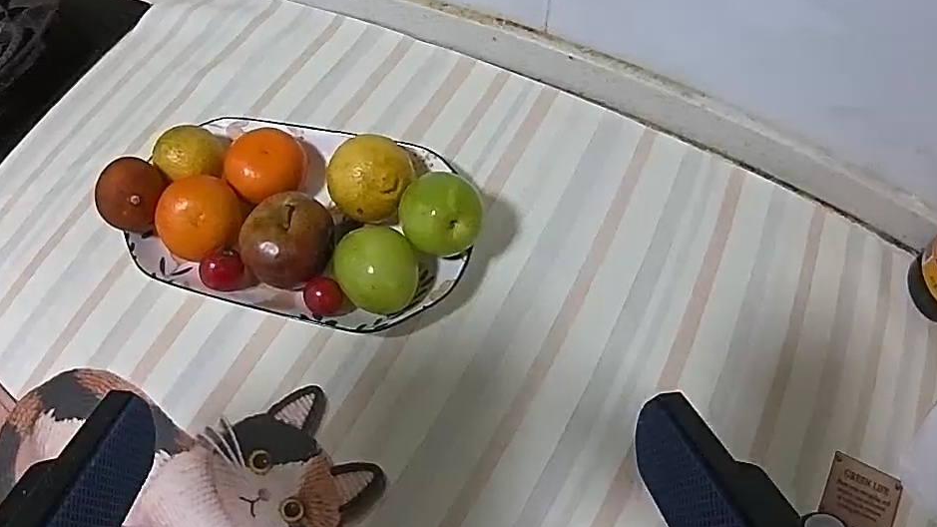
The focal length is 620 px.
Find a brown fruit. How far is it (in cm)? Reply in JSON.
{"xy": [283, 243], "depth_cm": 39.3}
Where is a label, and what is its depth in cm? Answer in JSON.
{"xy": [859, 495], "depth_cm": 31.1}
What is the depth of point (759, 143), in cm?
43.8
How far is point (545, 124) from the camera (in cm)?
50.4
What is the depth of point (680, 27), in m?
0.418
